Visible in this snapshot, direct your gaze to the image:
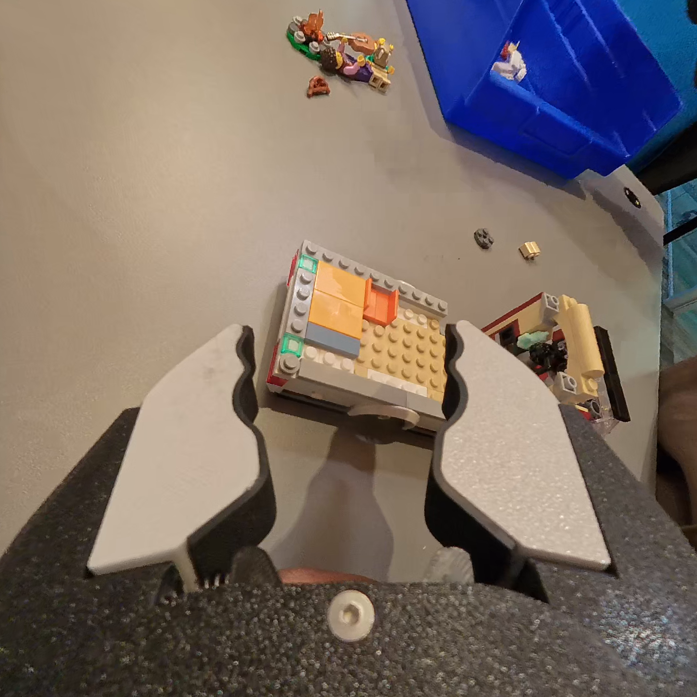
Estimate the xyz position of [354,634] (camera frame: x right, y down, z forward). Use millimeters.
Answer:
(1, 39, 51)

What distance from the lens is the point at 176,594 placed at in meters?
0.06

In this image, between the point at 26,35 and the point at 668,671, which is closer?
the point at 668,671

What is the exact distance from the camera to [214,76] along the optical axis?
0.22 meters

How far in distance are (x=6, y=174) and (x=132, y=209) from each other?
41mm

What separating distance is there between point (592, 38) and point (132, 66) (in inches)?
18.77

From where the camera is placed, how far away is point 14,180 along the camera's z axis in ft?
0.49

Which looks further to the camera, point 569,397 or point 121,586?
point 569,397

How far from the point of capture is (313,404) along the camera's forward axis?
169 mm

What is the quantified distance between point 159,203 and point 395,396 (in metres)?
0.13

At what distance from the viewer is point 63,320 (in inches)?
5.41

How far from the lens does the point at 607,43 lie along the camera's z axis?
0.41 meters

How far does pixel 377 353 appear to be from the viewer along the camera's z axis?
6.72 inches

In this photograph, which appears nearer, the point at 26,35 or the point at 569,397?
the point at 569,397

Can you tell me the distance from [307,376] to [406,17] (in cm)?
42.5

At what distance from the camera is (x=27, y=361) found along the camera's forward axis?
0.418 feet

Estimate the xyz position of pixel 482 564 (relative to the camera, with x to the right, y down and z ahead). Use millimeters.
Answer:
(24, 38, 67)

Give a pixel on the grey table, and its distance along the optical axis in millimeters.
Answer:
(117,191), 167 millimeters
